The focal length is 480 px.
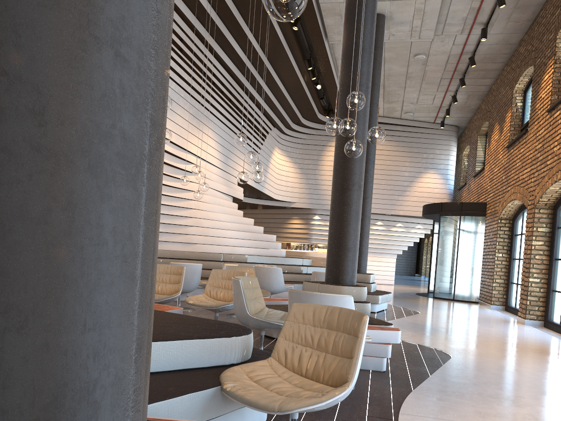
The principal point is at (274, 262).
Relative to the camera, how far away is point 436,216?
16111 mm

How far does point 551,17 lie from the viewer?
29.0ft

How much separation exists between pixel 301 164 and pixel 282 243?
142 inches

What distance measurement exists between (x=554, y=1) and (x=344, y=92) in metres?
5.91

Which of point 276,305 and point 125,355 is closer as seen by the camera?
point 125,355

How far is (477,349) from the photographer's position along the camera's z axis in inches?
237

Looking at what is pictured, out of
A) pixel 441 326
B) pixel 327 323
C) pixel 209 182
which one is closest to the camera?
pixel 327 323

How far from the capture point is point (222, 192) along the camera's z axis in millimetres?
11599

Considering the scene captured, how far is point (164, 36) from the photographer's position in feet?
1.86

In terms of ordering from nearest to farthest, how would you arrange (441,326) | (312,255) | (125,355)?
(125,355) < (441,326) < (312,255)

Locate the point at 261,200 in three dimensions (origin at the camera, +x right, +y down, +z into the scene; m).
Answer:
(-0.49, -2.26, 17.65)

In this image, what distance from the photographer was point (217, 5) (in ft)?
30.0

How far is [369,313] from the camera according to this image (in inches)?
219

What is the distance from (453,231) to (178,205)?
796 centimetres

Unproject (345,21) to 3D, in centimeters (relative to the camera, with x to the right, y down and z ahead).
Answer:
(83, -285, 569)

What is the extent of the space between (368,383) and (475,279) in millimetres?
10393

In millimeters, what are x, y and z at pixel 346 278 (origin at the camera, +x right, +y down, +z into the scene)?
(836, 180, 5639)

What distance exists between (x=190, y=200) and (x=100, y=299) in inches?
384

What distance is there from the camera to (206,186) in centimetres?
854

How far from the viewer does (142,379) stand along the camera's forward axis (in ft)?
1.89

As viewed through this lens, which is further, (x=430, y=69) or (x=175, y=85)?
(x=430, y=69)

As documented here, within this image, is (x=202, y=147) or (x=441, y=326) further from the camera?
(x=202, y=147)

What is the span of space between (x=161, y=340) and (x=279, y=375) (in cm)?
67
